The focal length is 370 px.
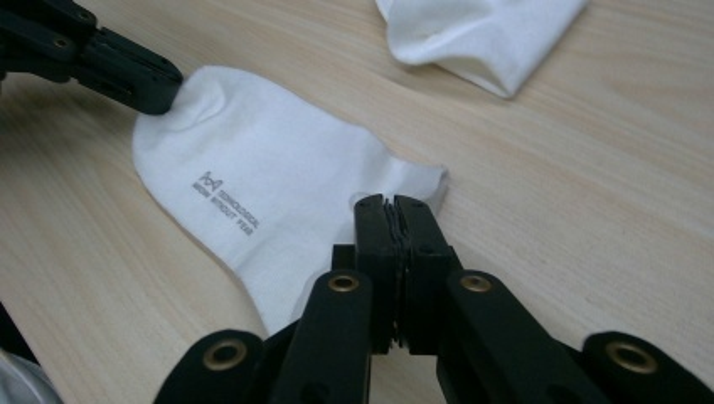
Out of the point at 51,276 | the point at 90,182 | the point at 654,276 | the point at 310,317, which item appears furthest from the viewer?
the point at 90,182

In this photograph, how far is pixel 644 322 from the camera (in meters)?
0.12

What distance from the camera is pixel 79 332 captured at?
14.7 centimetres

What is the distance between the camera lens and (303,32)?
0.700 ft

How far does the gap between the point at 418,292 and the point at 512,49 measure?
0.14 meters

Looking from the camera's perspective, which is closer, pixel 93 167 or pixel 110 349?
pixel 110 349

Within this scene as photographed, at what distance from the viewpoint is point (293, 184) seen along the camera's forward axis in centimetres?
16.2

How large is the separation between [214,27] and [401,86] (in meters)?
0.13

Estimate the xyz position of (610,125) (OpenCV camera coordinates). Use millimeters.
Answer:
(110, -33, 157)

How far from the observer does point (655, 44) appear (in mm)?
174

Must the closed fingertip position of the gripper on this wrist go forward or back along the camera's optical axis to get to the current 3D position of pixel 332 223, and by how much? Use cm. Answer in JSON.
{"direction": "forward", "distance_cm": 3.0}

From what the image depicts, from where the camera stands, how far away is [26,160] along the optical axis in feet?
0.65

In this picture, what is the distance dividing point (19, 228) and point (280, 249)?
137 mm

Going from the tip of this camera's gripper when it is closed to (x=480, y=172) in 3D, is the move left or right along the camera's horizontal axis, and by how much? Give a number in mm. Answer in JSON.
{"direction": "right", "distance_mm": 44}

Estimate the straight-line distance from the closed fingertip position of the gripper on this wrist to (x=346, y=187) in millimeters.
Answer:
43

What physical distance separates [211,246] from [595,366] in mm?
141

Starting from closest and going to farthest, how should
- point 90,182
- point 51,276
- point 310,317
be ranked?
point 310,317, point 51,276, point 90,182

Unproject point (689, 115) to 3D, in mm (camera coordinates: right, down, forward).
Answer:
(142, -37, 155)

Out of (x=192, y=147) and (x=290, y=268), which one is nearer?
(x=290, y=268)

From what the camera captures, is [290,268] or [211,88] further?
[211,88]

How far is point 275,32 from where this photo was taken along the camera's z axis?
217 mm

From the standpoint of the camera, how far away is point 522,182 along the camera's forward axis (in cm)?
15.0

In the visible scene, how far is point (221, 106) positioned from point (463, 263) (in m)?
0.14

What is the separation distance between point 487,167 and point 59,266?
19.4 cm

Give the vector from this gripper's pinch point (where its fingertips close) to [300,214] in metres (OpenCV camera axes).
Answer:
(-0.032, -0.001, 0.042)

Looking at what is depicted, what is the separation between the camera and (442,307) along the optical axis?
0.07m

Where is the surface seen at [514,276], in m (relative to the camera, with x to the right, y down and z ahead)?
(0.058, 0.028, 0.133)
